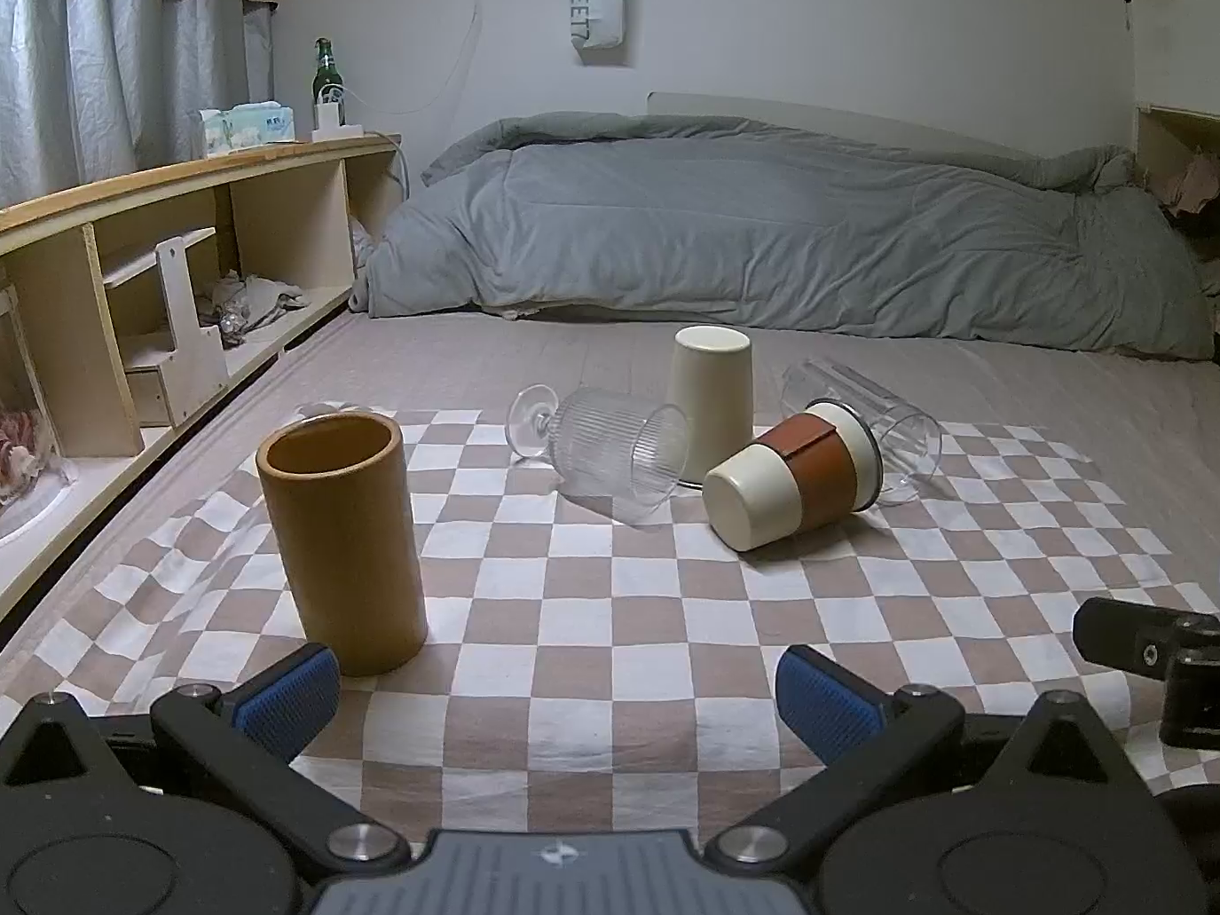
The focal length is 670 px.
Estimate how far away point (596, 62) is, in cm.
119.1
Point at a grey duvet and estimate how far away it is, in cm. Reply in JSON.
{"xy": [781, 239], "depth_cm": 102.7}
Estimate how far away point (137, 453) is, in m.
0.574
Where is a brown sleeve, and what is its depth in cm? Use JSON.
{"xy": [825, 472], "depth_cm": 38.0}
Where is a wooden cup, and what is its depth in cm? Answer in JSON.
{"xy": [343, 543], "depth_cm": 28.0}
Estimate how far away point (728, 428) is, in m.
0.456
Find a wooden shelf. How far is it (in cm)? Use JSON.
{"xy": [71, 273], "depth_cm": 47.1}
